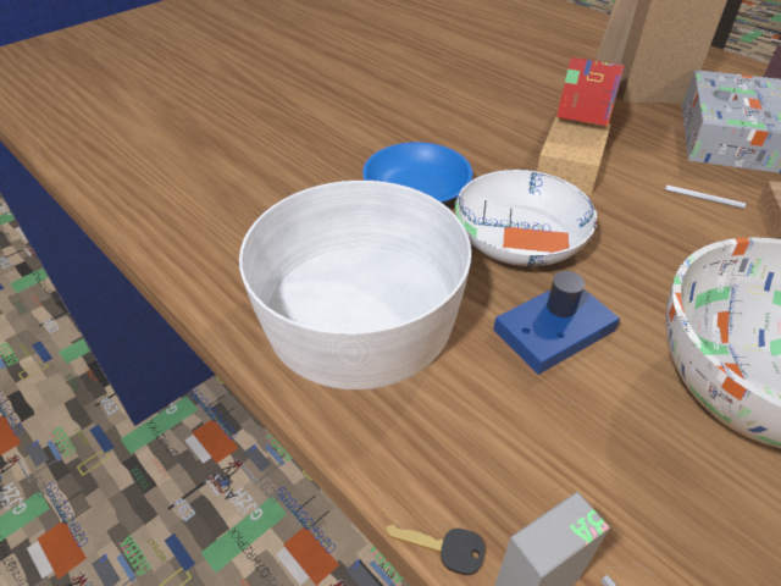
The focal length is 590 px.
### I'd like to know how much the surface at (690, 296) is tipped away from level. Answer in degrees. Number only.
69

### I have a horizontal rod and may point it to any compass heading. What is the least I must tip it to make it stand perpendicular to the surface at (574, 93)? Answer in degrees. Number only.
23

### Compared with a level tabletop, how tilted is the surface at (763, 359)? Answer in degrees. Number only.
0

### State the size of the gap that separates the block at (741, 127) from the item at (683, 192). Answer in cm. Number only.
5.3

